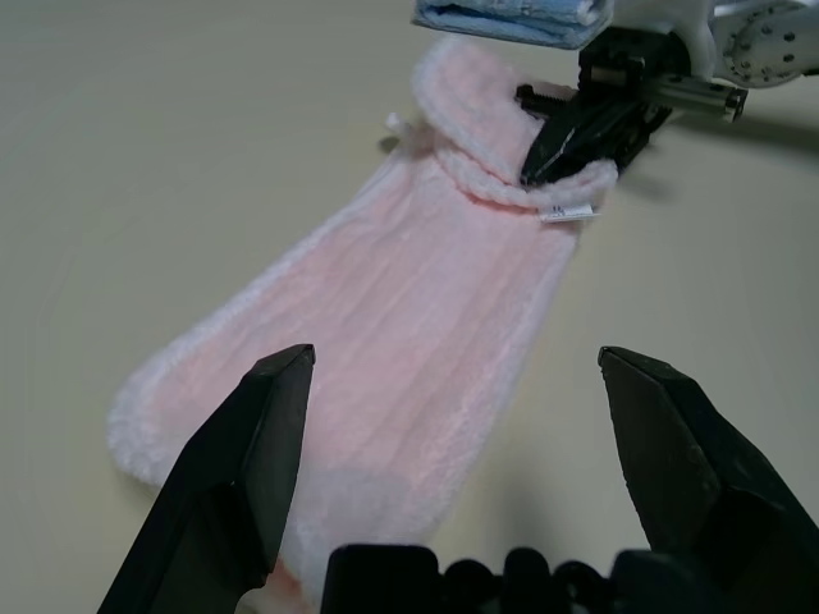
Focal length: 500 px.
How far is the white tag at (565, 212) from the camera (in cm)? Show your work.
Physical size ≈ 3.0 cm
Edge pixels: (539, 214), (594, 211)
Size in pixels = √((594 - 539)² + (214 - 211)²) = 55 px
Distance = focal length · physical size / size in pixels = 500 · 3.0 / 55 = 27.3 cm
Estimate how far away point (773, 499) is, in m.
0.070
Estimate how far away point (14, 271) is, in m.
0.248
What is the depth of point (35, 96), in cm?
38.7
